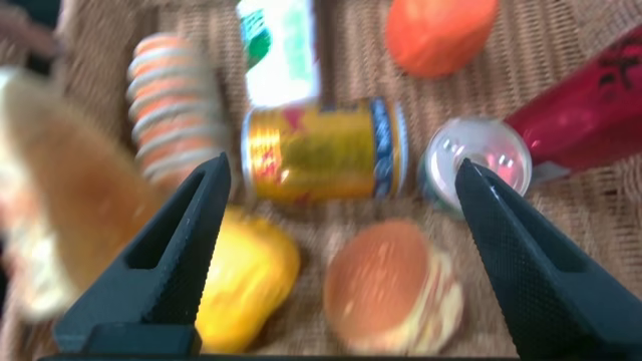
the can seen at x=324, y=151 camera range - 0.185 meters
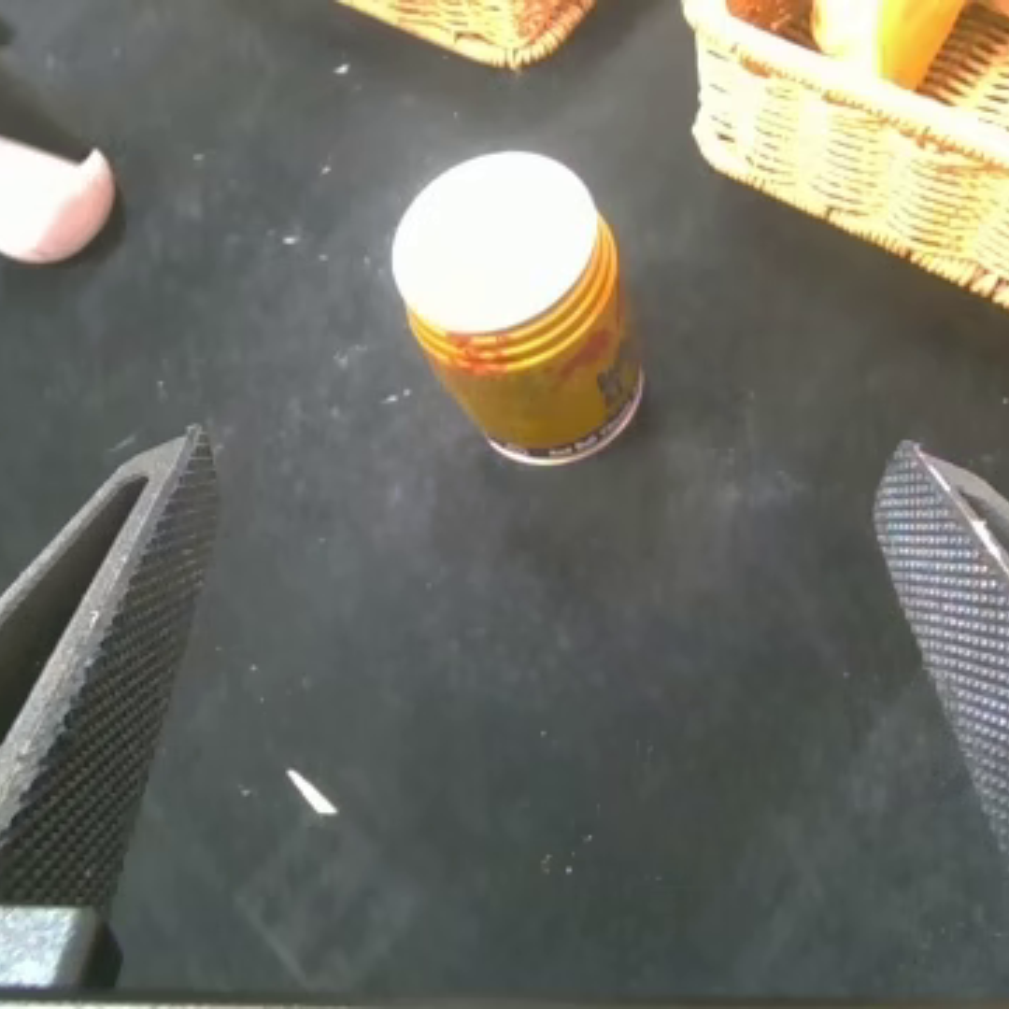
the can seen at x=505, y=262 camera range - 0.254 meters
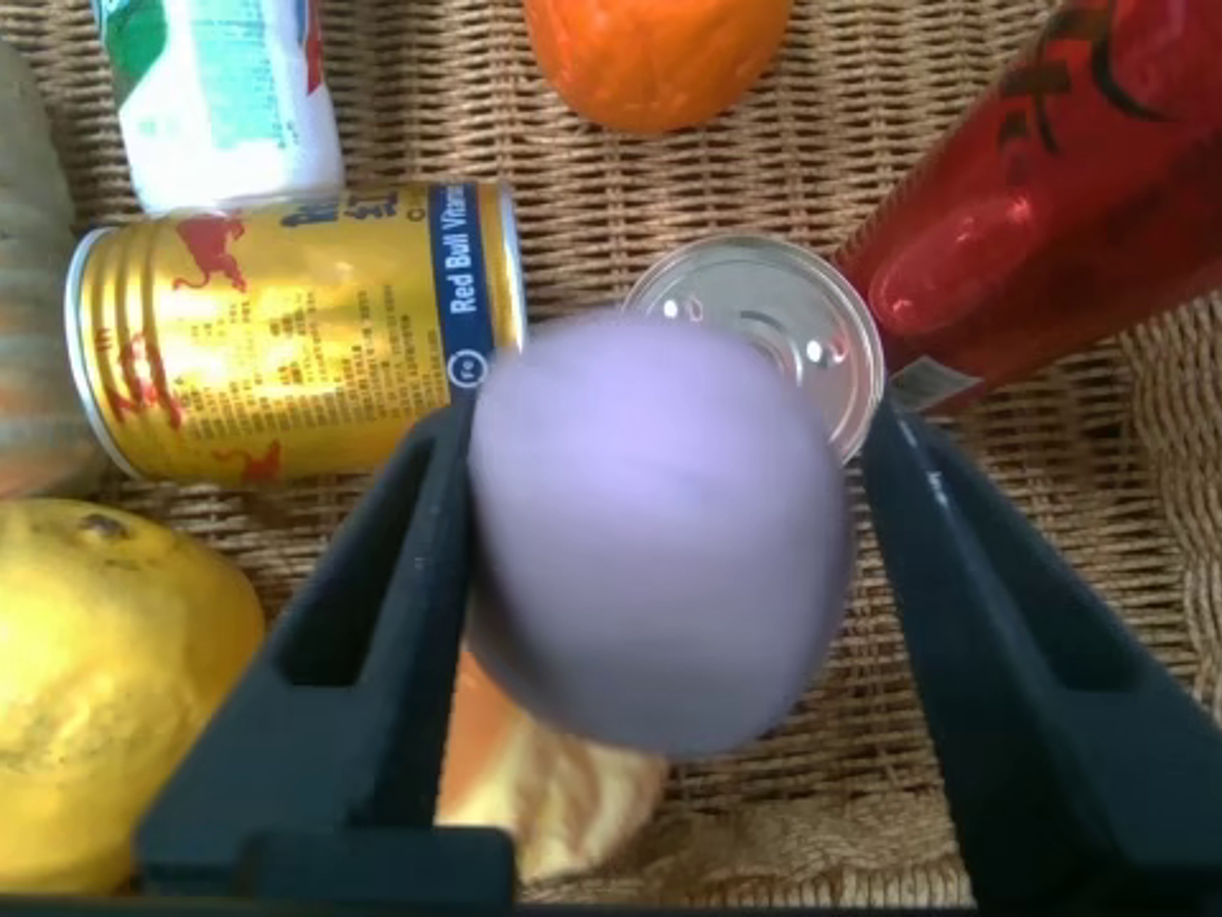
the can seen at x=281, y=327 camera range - 0.168 meters
